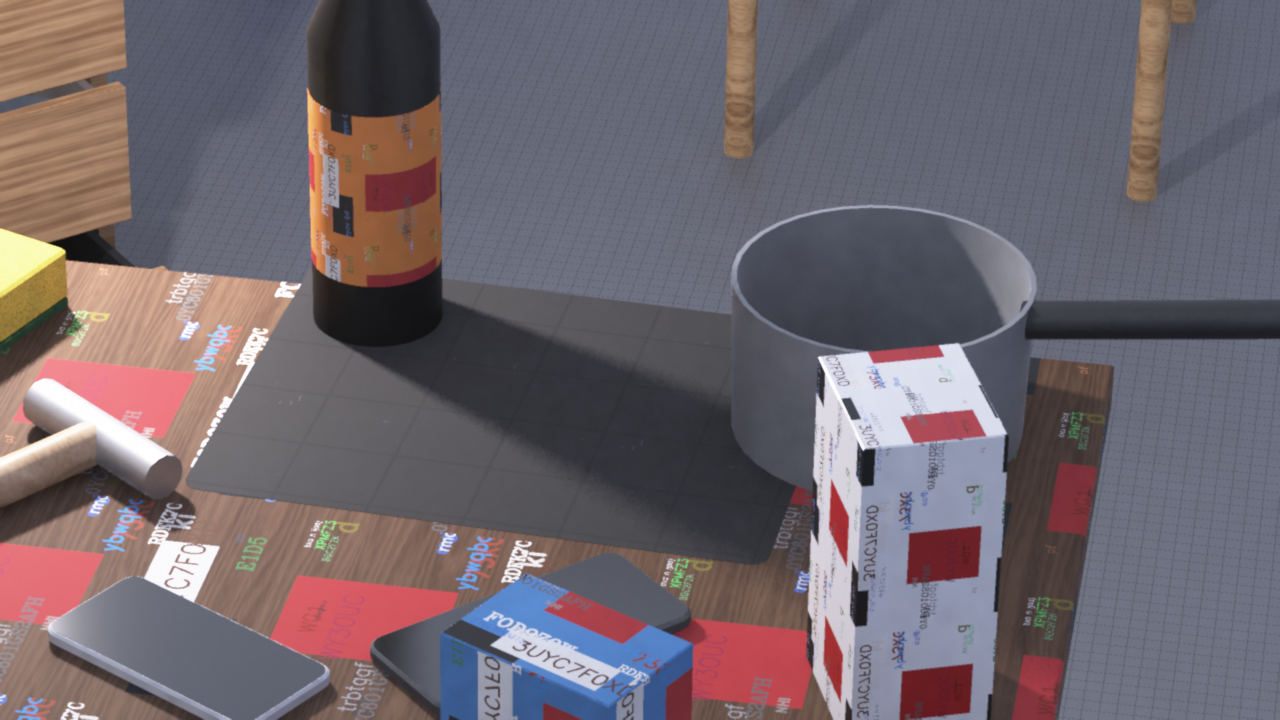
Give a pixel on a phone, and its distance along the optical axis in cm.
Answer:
[187,653], 239.6 cm

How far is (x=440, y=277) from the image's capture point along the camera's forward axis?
8.852ft

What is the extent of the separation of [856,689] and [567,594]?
0.705ft

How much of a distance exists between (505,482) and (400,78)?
238 mm

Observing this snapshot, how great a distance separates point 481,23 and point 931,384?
7.616 ft

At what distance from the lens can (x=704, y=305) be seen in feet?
13.446

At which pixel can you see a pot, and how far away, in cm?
(913, 303), 266.9 cm

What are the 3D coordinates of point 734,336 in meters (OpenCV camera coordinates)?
(0.053, -0.013, 2.574)

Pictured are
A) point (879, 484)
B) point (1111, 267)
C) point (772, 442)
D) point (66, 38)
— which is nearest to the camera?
point (879, 484)

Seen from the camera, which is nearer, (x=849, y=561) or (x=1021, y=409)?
(x=849, y=561)

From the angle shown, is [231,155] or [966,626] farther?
[231,155]

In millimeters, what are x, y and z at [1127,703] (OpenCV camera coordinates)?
(377, 266, 3574)

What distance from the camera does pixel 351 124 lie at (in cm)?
261.4

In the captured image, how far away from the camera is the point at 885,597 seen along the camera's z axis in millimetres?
2294

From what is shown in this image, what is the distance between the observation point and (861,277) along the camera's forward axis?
104.87 inches

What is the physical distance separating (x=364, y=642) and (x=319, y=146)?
0.347 m

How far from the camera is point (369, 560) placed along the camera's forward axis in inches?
98.04

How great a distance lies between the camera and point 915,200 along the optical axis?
168.22 inches

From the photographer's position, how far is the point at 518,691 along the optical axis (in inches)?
83.56
